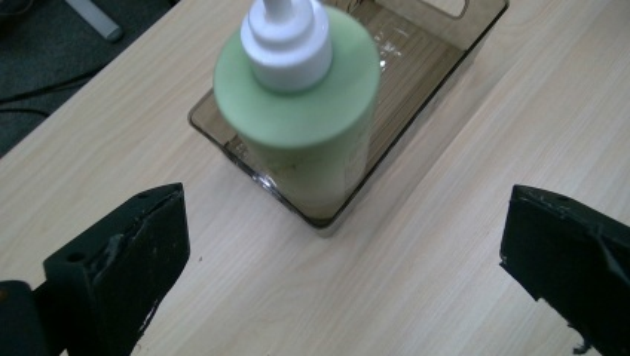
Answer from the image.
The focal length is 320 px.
Q1. Now determine: the point at (x=485, y=123) or the point at (x=97, y=109), which is farther from the camera? Tell me briefly.
A1. I think the point at (x=97, y=109).

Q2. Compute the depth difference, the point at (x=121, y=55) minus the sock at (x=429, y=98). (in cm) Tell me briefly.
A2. No sock in view, so I can't say.

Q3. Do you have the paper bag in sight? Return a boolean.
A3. False

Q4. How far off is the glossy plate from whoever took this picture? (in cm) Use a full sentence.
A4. I can't tell, because I don't see any glossy plate.

Q5. If you stretched a string from the bottle at (x=300, y=111) straight to the point at (x=36, y=266), how long would it be? (in cm) Tell me briefly.
A5. approx 36.1 cm

Q6. i need the depth for the point at (x=395, y=28)
(in cm) Tell me briefly.
A6. The depth is 37.1 cm.

